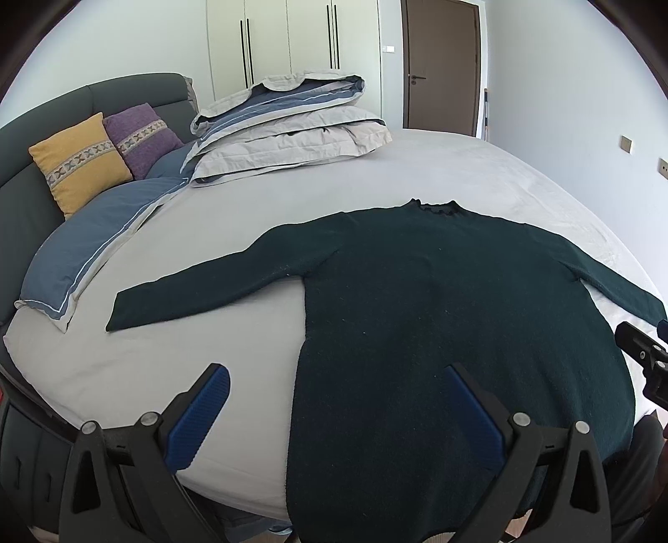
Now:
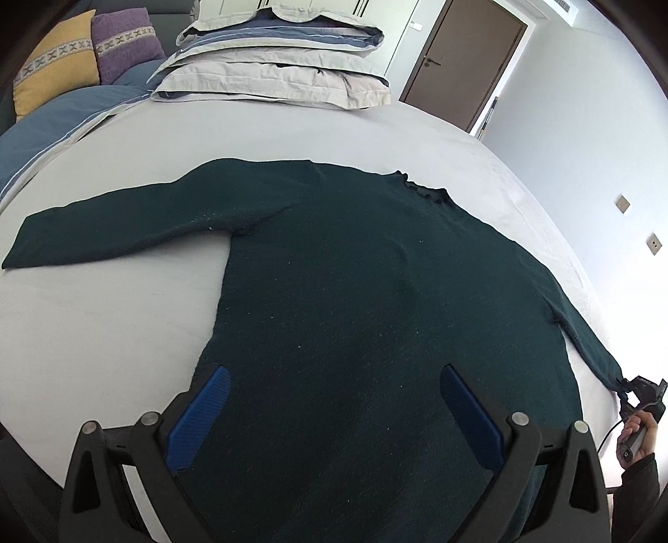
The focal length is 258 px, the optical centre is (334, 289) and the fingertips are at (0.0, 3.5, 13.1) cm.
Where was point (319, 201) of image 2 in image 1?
[357, 241]
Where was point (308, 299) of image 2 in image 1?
[366, 307]
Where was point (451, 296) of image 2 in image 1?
[471, 282]
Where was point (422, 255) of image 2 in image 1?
[444, 259]
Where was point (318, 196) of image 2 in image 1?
[356, 237]
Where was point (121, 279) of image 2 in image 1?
[227, 321]
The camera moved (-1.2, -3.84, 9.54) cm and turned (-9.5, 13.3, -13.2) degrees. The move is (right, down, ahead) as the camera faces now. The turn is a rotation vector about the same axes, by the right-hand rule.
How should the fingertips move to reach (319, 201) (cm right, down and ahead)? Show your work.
Match in image 1: (357, 241)
Lens distortion: small
Corrected for the turn = (357, 241) rotated by (9.5, -13.3, 13.2) degrees = (313, 195)
Parallax in x = 313 − 319 = -6 px, too small to triangulate
Depth ≈ 29.1 cm
Right of the camera ≈ -1.8 cm
Down from the camera ≈ -10.3 cm
From the fingertips = (right, down, depth) − fingertips = (-1.8, -10.3, 29.1) − (0.0, 3.5, 13.1) = (-1.8, -13.8, 16.0) cm
If I closed now, would that point be between the fingertips? no
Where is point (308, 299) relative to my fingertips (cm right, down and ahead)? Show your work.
Match in image 1: (366, 307)
Lens distortion: small
Corrected for the turn = (366, 307) rotated by (9.5, -13.3, 13.2) degrees = (306, 264)
Parallax in y = 264 − 299 = -35 px
Pixels from centre = 264 − 289 = -25 px
Depth = (focal length × move down − pixels from centre × move ahead) / parallax = (258 × (-3.84) − (-25) × 9.54) / (-35) = (-990.72 − (-238.5)) / (-35) = -752.22 / (-35) = 21.5 cm
Right of the camera = (x − centre x) × depth / focal length = (308 − 334) × 21.5 / 258 = -2.2 cm
Down from the camera = (y − centre y) × depth / focal length = (299 − 289) × 21.5 / 258 = 0.8 cm
From the fingertips = (right, down, depth) − fingertips = (-2.2, 0.8, 21.5) − (0.0, 3.5, 13.1) = (-2.2, -2.7, 8.4) cm
If I closed now, would that point be between the fingertips? no
